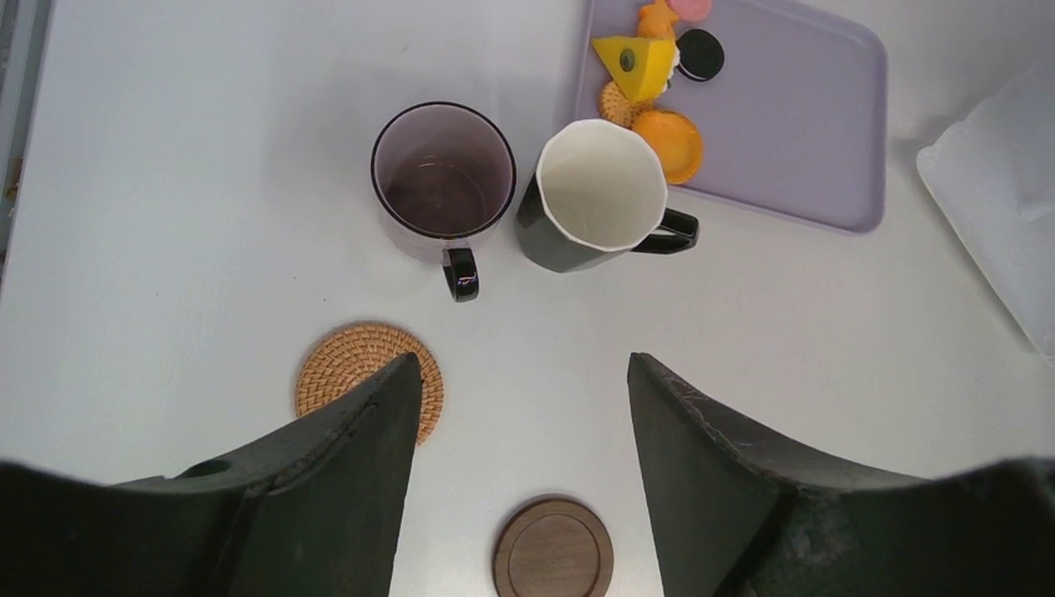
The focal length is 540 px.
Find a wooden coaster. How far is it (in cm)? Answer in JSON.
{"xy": [555, 556], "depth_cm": 38.7}
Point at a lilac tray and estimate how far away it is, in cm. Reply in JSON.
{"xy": [789, 111], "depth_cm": 50.0}
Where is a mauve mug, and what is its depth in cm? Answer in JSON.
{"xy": [441, 162], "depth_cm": 40.5}
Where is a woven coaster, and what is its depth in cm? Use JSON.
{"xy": [357, 351], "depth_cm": 37.8}
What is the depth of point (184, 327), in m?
0.359
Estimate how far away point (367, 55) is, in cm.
41.9
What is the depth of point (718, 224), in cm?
46.6
